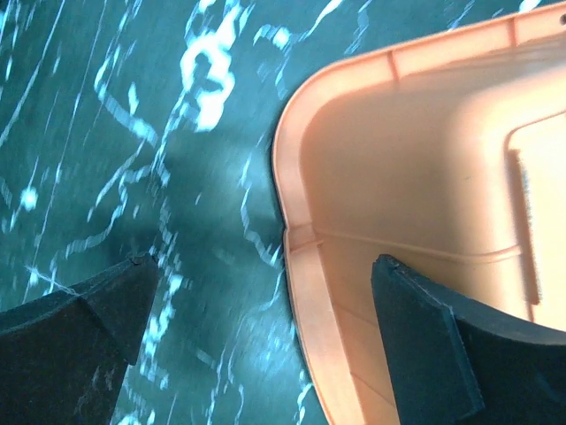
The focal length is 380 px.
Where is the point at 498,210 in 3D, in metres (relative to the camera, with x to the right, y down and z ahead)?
(0.061, -0.001, 0.108)

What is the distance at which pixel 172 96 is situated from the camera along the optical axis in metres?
0.182

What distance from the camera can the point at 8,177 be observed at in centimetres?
17.0

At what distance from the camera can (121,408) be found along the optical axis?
7.54 inches

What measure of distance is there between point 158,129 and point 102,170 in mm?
32

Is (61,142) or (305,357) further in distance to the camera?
(305,357)

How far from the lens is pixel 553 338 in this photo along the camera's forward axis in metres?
0.064

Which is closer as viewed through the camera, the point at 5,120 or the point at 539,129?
the point at 539,129

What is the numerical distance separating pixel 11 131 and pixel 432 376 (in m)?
0.190

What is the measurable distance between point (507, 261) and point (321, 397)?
142mm

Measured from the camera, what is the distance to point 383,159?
0.135m

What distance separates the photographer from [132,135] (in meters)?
0.180

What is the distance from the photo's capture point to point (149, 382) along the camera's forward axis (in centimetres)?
19.3

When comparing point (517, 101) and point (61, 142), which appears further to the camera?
point (61, 142)

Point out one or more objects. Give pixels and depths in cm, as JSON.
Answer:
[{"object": "orange container", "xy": [437, 150], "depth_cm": 11.2}, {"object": "blurred worktop", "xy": [83, 133], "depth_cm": 17.5}]

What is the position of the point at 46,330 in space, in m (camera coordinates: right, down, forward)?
(-0.049, 0.025, 0.079)

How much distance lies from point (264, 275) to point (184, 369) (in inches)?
2.50

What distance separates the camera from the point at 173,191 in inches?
7.35
